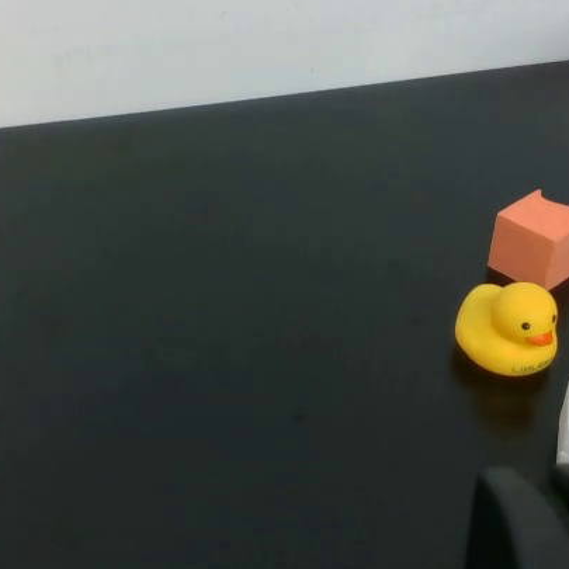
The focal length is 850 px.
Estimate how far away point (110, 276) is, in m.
0.537
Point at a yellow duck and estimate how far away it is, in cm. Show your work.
Position in the image: (506, 328)
Edges: (455, 329), (555, 329)
Size in pixels = 555 - 455 = 100 px
Physical size ≈ 5.1 cm
Distance from the camera = focal length × physical size / size in pixels = 850 × 5.1 / 100 = 43.4 cm
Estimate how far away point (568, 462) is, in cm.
39.7
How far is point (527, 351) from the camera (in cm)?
43.7
